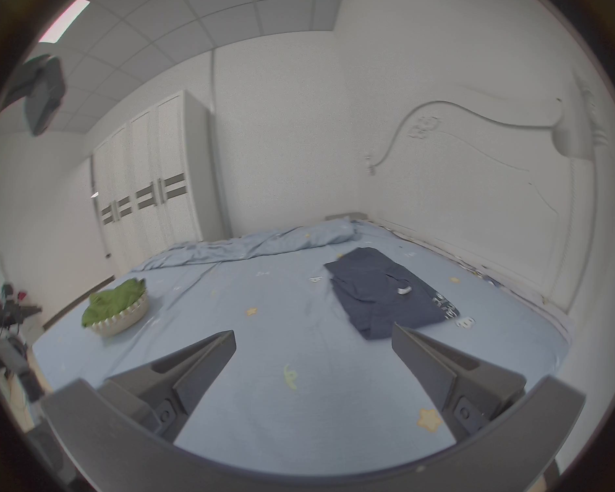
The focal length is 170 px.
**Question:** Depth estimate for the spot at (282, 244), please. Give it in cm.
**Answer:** It's 92 cm away.

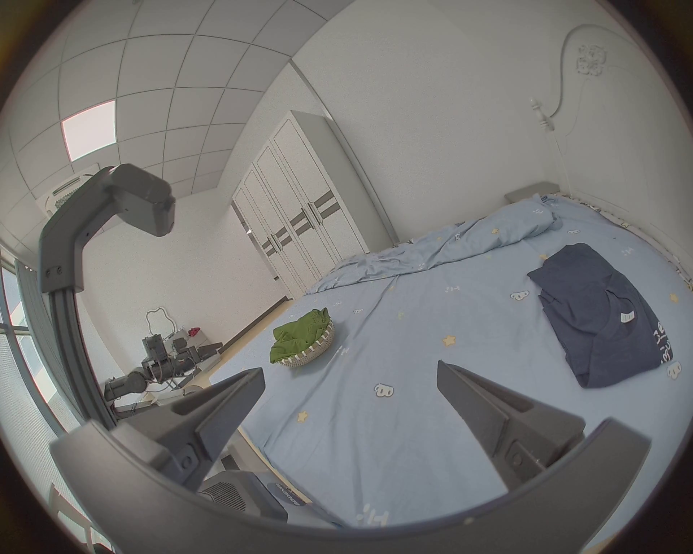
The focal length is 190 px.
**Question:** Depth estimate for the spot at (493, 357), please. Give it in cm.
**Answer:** It's 30 cm away.

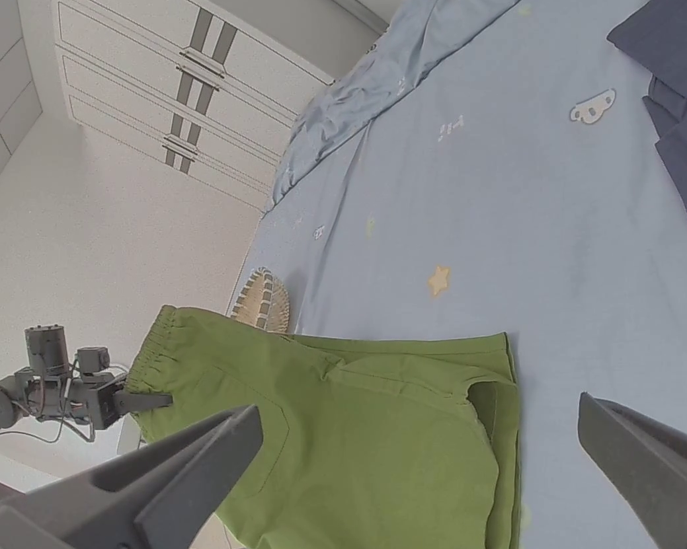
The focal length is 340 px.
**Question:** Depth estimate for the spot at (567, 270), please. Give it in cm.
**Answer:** It's 23 cm away.

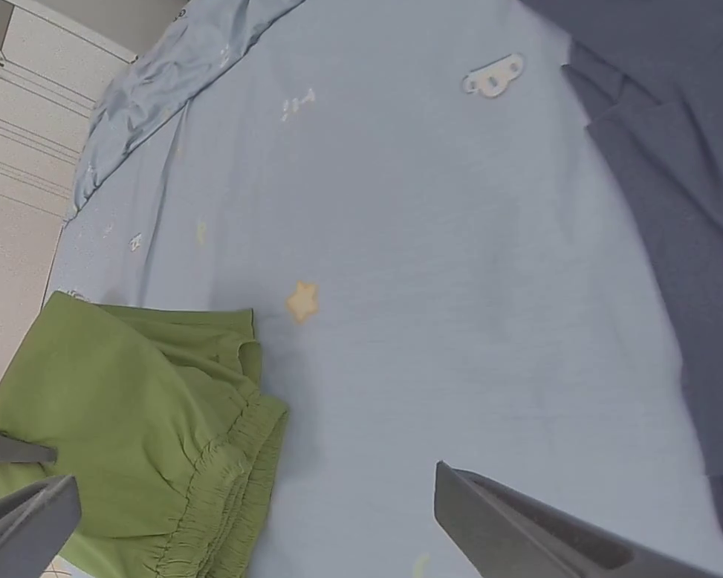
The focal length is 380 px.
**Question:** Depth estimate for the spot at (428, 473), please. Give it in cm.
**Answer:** It's 23 cm away.

